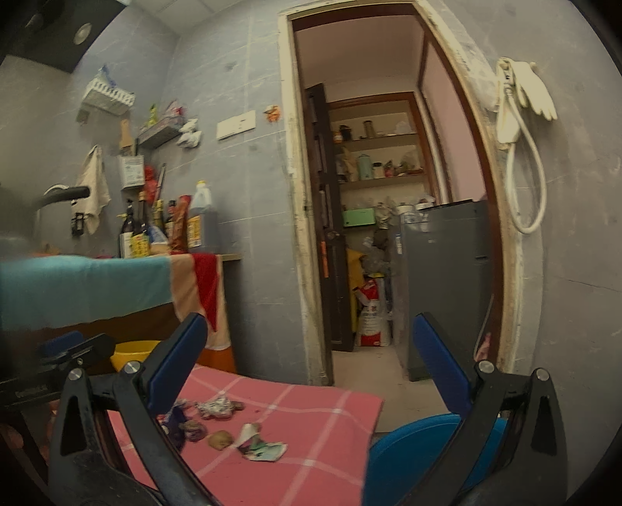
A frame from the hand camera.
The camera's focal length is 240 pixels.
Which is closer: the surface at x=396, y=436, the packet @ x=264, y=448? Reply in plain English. The packet @ x=264, y=448 is closer to the camera.
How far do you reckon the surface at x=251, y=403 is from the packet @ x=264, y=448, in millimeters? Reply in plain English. ~117 millimeters
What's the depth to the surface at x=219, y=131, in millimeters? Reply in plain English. I'd estimate 841 millimeters.
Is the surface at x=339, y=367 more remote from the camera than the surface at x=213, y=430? yes
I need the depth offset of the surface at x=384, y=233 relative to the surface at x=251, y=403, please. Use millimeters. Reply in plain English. Roughly 1267 millimeters farther from the camera.
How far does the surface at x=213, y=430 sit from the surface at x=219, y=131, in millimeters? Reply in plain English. Around 967 millimeters.
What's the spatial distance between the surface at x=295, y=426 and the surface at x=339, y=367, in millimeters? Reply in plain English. The distance is about 1193 millimeters.
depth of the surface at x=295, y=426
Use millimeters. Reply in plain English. I'd estimate 252 millimeters.
